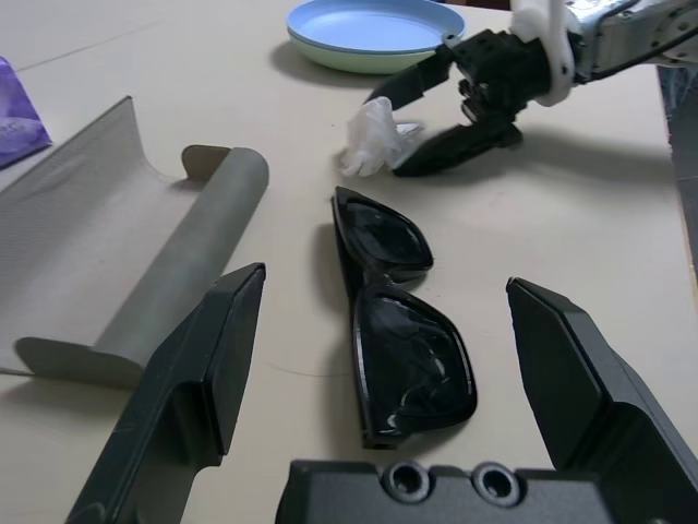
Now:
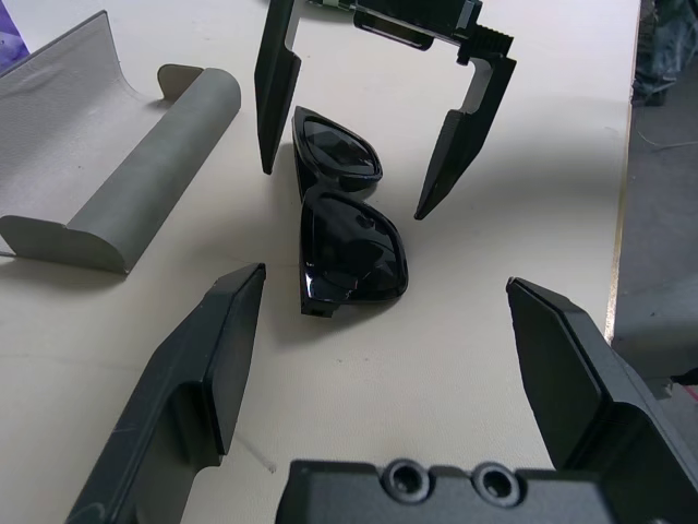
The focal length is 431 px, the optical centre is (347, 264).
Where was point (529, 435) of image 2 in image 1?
out of view
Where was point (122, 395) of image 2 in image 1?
out of view
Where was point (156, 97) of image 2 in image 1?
[180, 177]
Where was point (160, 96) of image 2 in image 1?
[184, 176]
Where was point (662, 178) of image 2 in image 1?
hidden
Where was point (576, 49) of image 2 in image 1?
[606, 106]
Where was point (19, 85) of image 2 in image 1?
[41, 184]
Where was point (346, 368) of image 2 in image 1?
hidden
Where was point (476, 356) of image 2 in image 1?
hidden
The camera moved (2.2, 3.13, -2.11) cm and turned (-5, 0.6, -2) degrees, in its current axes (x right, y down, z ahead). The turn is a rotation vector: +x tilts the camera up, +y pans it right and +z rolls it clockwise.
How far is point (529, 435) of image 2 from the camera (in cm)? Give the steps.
Same point in image 1: out of view, so can't triangulate
Depth by eye ≈ 16.4 cm
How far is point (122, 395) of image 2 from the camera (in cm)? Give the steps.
Same point in image 1: out of view, so can't triangulate
Depth by eye ≈ 16.6 cm
